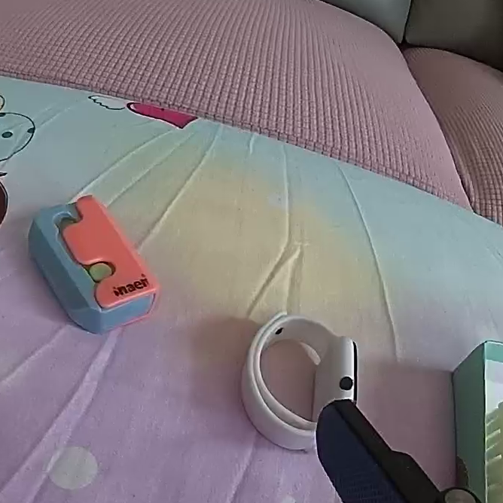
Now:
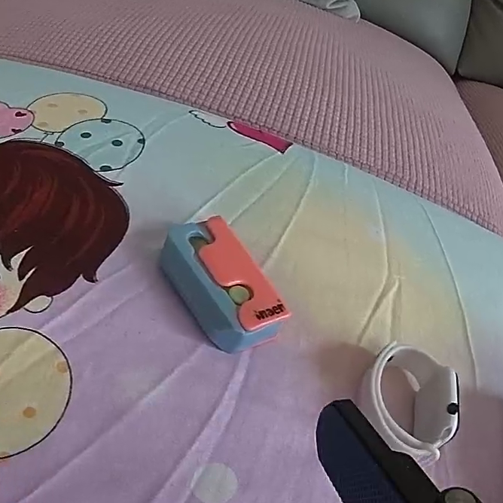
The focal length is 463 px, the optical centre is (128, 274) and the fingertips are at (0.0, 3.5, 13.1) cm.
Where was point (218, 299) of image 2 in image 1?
[76, 278]
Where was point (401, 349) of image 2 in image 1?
[290, 320]
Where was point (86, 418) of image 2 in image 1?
out of view
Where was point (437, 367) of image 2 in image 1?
[331, 338]
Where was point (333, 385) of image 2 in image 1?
[212, 362]
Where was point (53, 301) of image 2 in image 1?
out of view
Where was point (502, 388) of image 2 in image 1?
[432, 358]
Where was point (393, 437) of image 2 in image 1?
[276, 418]
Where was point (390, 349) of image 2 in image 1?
[275, 320]
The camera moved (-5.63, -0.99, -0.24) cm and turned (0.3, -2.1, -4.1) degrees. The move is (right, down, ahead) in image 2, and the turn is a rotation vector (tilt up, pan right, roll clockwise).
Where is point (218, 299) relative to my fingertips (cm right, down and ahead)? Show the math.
In image 1: (76, 278)
Lens distortion: small
With the camera's turn undone = (76, 278) rotated by (-0.3, 2.1, 4.1) degrees = (93, 277)
Disparity in x = 93 - 218 = -125 px
Pixels from centre = 93 - 128 = -35 px
Depth = (focal length · move right - pixels from centre · move ahead) / disparity = (463 · (-5.63) - (-35) · (-0.24)) / (-125) = (-2606.69 - 8.4) / (-125) = -2615.09 / (-125) = 20.9 cm
Right of the camera = (x - centre x) · depth / focal length = (218 - 128) · 20.9 / 463 = 4.1 cm
Down from the camera = (y - centre y) · depth / focal length = (299 - 274) · 20.9 / 463 = 1.1 cm
From the fingertips = (right, down, depth) - fingertips = (4.1, 1.1, 20.9) - (0.0, 3.5, 13.1) = (4.1, -2.4, 7.8) cm
Would the fingertips close on that exact spot? no
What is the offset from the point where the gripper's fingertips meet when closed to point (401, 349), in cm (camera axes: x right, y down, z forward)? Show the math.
In image 1: (290, 320)
Lens distortion: too large to triangulate
Estimated depth ≈ 19.9 cm
Right of the camera ≈ 13.6 cm
Down from the camera ≈ 3.7 cm
From the fingertips = (right, down, depth) - fingertips = (13.6, 3.7, 19.9) - (0.0, 3.5, 13.1) = (13.6, 0.2, 6.8) cm
Would the fingertips close on that exact spot? no
